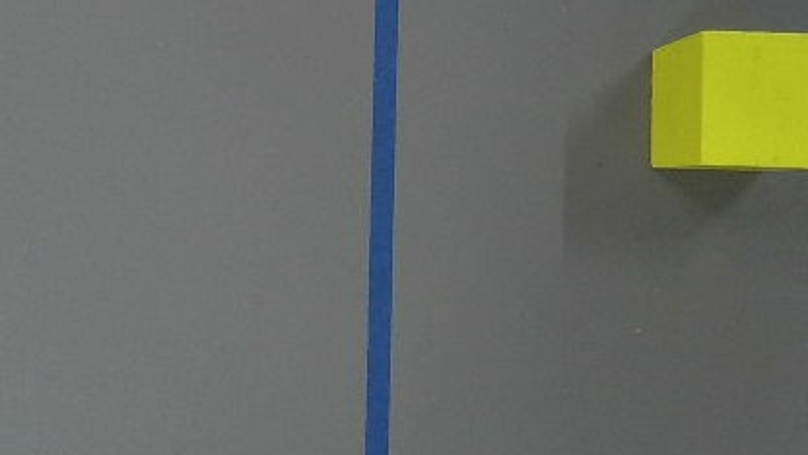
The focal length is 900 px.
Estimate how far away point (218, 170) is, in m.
0.384
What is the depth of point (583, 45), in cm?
38.4
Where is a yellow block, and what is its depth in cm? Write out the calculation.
Pixel: (739, 98)
Endpoints: (741, 32), (741, 168)
Size in pixels = 168 - 32 = 136 px
Physical size ~ 5.1 cm
Distance = focal length * physical size / size in pixels = 900 * 5.1 / 136 = 33.8 cm
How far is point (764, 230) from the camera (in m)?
0.383
